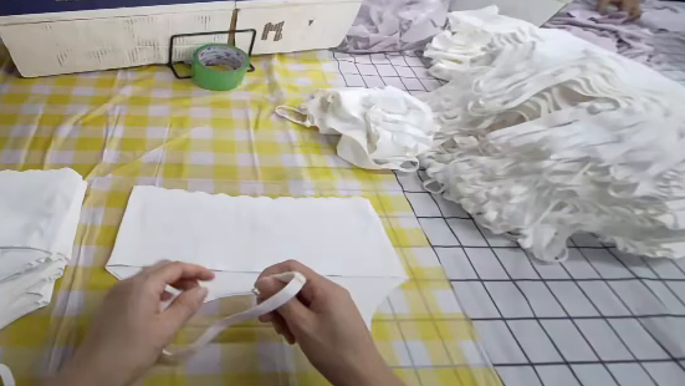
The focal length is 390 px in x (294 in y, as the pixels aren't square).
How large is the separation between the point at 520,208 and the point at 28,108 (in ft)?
2.19

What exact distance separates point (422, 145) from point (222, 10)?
15.87 inches

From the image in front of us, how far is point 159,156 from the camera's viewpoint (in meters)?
0.49

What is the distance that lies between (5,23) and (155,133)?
0.30 metres

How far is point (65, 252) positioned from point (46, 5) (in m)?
0.45

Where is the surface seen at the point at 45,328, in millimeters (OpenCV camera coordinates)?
(-265, 172, 339)

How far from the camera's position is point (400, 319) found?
0.49 m

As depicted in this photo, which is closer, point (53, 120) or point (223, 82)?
point (53, 120)

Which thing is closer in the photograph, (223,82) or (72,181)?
(72,181)

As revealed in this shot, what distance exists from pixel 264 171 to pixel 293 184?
0.04 metres

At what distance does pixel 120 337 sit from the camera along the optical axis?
0.27 m

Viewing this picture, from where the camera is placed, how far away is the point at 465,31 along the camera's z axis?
2.748 feet

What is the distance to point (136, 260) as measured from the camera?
1.313 ft

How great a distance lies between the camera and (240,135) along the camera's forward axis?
1.848 ft

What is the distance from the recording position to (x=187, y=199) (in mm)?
468

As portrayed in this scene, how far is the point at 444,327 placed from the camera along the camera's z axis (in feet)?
1.65

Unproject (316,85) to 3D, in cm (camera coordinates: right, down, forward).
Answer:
(-3.8, -25.1, 69.3)

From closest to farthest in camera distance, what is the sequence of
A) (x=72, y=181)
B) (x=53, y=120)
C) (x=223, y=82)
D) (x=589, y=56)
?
(x=72, y=181) < (x=53, y=120) < (x=589, y=56) < (x=223, y=82)

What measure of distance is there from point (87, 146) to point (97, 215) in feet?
0.45

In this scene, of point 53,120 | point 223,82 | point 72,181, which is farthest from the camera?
point 223,82

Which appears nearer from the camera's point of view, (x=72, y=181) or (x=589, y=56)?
(x=72, y=181)

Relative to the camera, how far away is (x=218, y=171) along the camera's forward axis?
0.51m

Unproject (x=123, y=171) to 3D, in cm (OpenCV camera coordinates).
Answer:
(-27.1, -2.7, 45.4)
